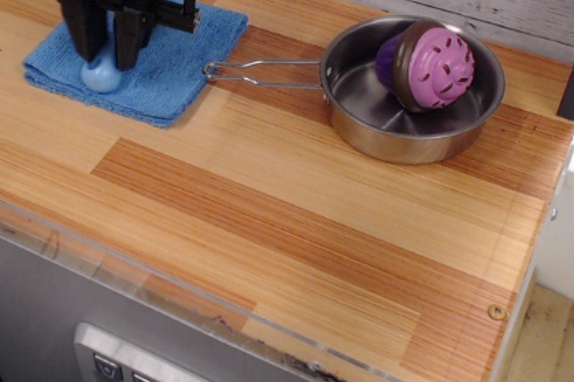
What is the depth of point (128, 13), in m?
0.446
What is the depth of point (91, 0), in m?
0.463
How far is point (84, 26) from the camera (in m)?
0.465
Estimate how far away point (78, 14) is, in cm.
46.0
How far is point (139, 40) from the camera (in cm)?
46.0
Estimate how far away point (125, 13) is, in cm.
44.7
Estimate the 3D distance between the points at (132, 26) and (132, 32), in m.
0.004
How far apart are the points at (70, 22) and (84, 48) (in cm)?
1.9
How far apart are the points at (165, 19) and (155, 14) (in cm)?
0.6
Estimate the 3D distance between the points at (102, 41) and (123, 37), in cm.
4.1
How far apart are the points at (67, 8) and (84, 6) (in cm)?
1.1
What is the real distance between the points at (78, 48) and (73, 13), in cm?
2.7
